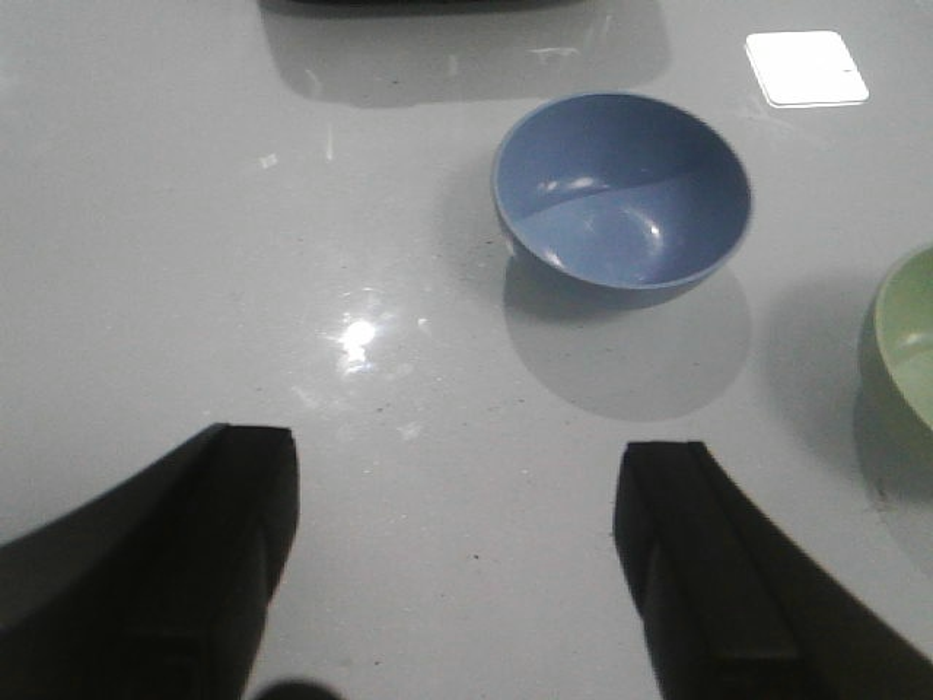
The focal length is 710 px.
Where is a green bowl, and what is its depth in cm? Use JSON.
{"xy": [898, 397], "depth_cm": 30.8}
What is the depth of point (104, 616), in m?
0.07
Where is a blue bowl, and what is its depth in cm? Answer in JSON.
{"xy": [617, 188], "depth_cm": 42.8}
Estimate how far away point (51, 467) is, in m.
0.34
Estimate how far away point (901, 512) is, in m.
0.34
